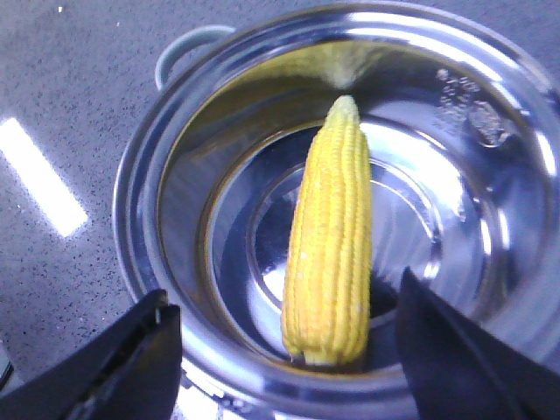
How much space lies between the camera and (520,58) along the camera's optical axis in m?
0.235

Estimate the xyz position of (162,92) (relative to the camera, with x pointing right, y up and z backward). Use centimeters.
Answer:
(-6.9, 6.4, -25.8)

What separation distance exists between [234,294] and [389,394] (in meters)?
0.142

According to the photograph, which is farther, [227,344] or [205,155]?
[205,155]

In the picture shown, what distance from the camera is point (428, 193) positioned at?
0.293 m

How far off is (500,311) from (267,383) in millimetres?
107

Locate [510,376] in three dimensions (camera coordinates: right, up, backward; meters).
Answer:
(0.038, -0.029, -0.071)

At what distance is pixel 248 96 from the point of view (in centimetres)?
28.8

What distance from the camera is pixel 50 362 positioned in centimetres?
33.5

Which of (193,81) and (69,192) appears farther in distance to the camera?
(69,192)

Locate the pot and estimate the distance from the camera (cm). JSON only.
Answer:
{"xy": [175, 131], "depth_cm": 25.8}

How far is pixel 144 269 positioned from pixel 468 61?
211mm

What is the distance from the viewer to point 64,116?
1.478ft

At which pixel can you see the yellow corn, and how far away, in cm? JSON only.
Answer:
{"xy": [333, 237], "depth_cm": 23.4}

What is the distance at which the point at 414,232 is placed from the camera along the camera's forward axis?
0.291 metres

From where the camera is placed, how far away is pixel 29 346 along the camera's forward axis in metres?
0.343

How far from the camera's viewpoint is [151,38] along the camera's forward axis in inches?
19.21

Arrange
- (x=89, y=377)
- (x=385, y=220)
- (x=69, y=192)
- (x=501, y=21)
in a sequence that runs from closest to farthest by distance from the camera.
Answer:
(x=89, y=377) → (x=385, y=220) → (x=69, y=192) → (x=501, y=21)

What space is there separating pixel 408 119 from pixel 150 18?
0.349m
